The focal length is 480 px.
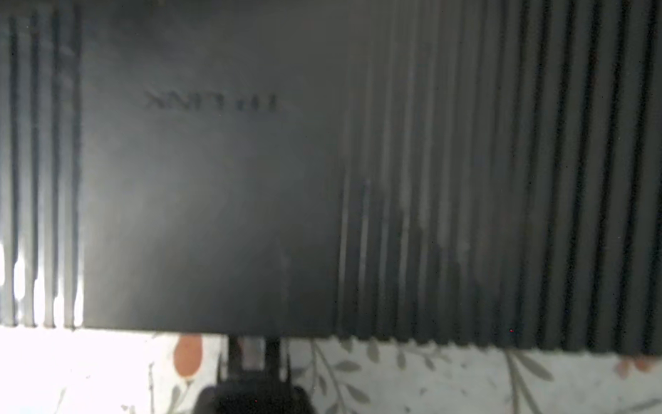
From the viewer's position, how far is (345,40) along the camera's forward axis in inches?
2.69

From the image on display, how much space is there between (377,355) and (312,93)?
0.060m

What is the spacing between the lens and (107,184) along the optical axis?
0.068 m

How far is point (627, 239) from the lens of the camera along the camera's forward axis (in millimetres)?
80

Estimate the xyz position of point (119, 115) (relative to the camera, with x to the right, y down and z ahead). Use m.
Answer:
(-0.032, -0.013, 0.066)

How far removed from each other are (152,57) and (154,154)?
13mm

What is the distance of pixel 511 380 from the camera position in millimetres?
114

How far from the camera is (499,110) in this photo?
73 millimetres

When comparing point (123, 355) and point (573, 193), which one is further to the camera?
point (123, 355)

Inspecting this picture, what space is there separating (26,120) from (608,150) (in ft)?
0.283

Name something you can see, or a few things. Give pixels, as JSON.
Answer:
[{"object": "switch", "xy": [226, 182]}]

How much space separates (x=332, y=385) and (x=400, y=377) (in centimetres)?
1.4

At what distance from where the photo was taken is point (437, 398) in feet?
0.368

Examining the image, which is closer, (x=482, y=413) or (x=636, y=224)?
(x=636, y=224)

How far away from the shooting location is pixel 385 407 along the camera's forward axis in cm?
11.1

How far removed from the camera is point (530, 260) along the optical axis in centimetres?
7.8

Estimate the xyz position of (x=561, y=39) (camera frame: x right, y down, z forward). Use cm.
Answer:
(3.2, -2.3, 7.2)
